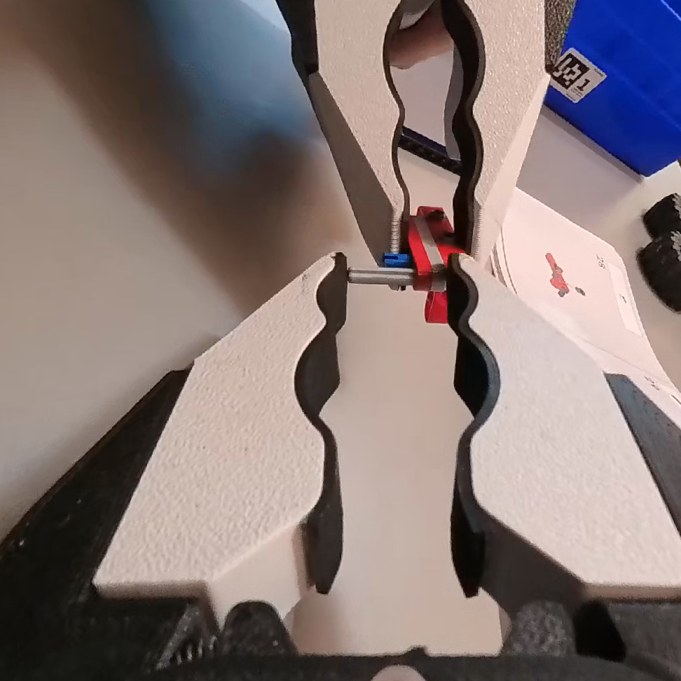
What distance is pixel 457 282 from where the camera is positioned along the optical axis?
4.78 inches

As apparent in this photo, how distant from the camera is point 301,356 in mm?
98

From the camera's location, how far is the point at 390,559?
17.2 centimetres

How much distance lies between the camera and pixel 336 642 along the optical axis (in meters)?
0.153

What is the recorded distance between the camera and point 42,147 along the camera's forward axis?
0.570 ft

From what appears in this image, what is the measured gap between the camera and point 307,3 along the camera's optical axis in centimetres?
14.8

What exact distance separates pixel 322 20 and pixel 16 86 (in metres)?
0.097

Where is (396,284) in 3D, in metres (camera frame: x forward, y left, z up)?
(0.150, -0.016, 0.016)

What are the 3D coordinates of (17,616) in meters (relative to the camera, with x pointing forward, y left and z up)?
(0.065, 0.033, -0.029)

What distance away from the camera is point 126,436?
8.6cm

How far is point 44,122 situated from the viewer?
17.8 cm

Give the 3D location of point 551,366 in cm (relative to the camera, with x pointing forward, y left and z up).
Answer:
(9.2, -3.6, -0.4)

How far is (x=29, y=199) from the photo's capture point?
16.4cm
